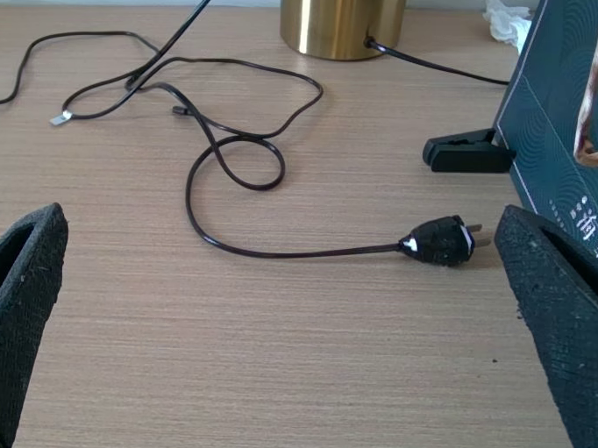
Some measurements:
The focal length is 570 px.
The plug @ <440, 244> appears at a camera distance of 13.8 in.
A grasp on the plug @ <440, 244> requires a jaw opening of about 1.2 in.
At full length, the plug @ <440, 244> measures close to 1.8 in.
